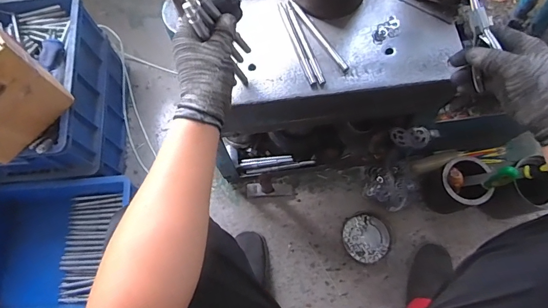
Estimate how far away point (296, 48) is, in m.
0.600
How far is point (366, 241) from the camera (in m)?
0.930
